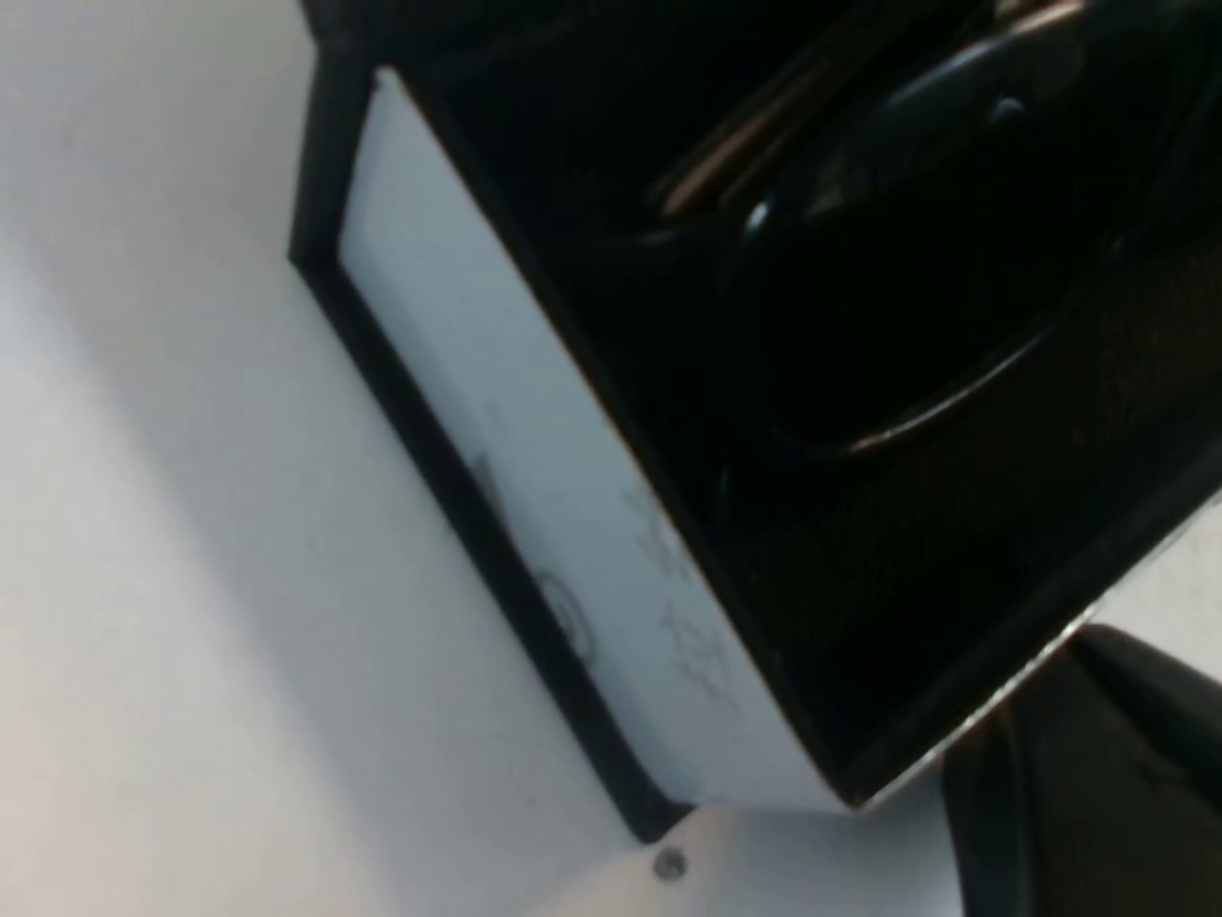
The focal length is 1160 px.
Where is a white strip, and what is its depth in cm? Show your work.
Position in the image: (537, 497)
Opposite edges: (359, 151), (753, 805)
Size in the image = sqrt((753 - 359)**2 + (805 - 151)**2) = 764 px
Actual size ~ 6.1 cm
Depth = focal length * actual size / size in the image = 1160 * 6.1 / 764 = 9.3 cm
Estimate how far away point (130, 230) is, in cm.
10.7
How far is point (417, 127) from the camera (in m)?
0.082
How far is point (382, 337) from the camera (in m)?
0.110
